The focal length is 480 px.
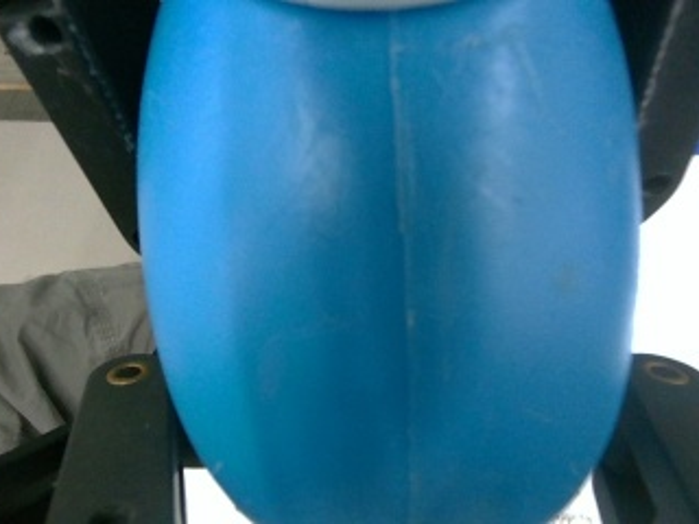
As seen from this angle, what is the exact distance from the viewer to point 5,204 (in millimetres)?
1154

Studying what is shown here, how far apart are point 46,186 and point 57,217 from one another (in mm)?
108

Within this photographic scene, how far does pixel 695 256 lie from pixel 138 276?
45.8 centimetres

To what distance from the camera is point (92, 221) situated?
3.661 feet

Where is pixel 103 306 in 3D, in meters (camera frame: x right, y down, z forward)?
(-0.228, 0.042, 0.427)

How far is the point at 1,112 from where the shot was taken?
1287 millimetres

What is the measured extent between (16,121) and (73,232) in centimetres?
45.0

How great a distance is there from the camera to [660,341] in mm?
297

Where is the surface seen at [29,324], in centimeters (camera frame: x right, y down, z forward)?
(-27.7, 5.4, 39.4)

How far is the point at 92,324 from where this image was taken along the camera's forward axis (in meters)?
0.416

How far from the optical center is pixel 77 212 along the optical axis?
1.129 meters

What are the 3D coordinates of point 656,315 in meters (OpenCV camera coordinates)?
(0.191, 0.033, 0.304)

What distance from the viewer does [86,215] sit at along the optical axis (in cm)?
112.5

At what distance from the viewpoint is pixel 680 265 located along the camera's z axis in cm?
31.7

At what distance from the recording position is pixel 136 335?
0.428 meters
